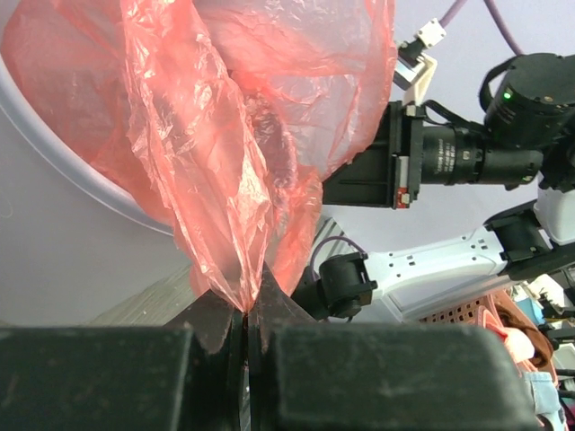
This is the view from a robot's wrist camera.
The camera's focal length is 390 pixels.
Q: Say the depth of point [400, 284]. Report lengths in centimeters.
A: That's 57.8 cm.
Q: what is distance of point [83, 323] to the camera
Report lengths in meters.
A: I'd say 0.391 m.
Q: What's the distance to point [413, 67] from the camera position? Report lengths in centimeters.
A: That's 37.0 cm.
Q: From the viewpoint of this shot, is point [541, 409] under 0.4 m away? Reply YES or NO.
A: NO
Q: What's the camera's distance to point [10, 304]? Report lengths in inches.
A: Estimated at 12.4 in.
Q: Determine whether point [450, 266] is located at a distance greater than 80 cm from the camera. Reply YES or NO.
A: NO
